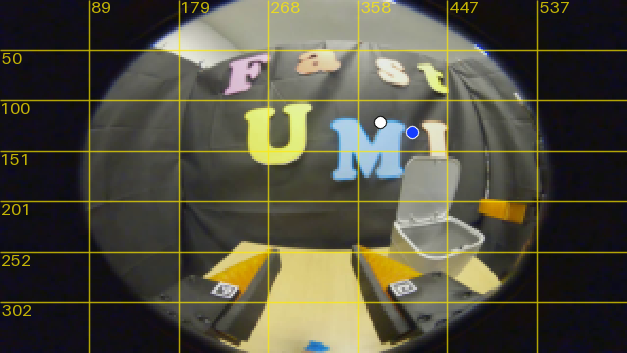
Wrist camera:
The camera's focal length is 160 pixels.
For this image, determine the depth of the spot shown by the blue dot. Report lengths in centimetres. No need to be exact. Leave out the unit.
76
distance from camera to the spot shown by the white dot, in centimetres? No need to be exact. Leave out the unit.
76
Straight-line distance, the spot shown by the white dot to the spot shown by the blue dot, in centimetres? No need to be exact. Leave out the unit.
22
